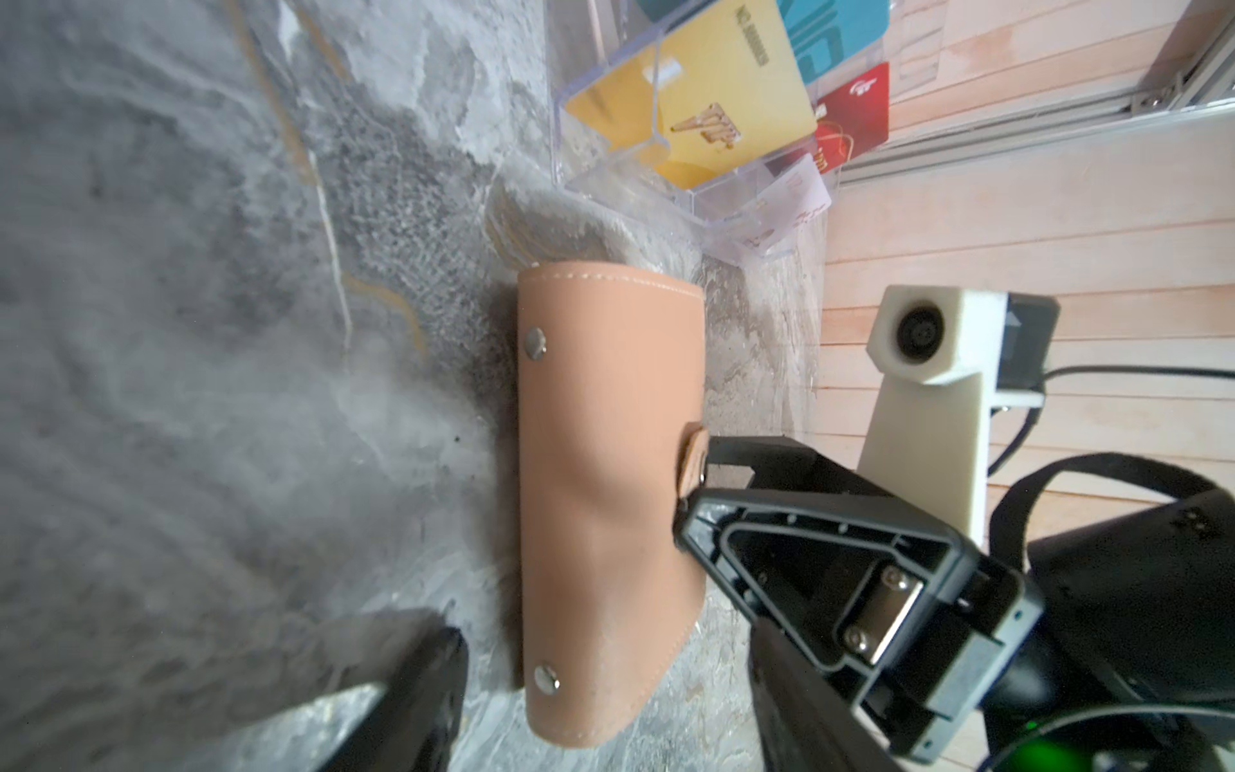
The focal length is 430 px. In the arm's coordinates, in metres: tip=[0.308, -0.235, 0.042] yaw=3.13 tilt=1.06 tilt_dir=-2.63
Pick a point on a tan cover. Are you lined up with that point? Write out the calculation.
Tan cover: at (611, 390)
Going straight down, the gripper lands at: (541, 627)
Gap right in the image ≈ 0.004 m
Gap up in the image ≈ 0.053 m
Image right, in the arm's axes = (cos(yaw), sin(yaw)) = (cos(3.13), sin(3.13)) = (-1.000, 0.012)
Image up, in the arm's axes = (-sin(yaw), cos(yaw)) = (-0.012, -1.000)
Move = gap right × image right + gap up × image up = 0.004 × (-1.000, 0.012) + 0.053 × (-0.012, -1.000) = (-0.005, -0.053) m
New position = tip + move = (0.308, -0.235) + (-0.005, -0.053) = (0.303, -0.288) m
Distance to move = √((-0.005)² + (-0.053)²) = 0.053 m
Lined up (within 0.02 m)? 0.053 ≥ 0.02, so no
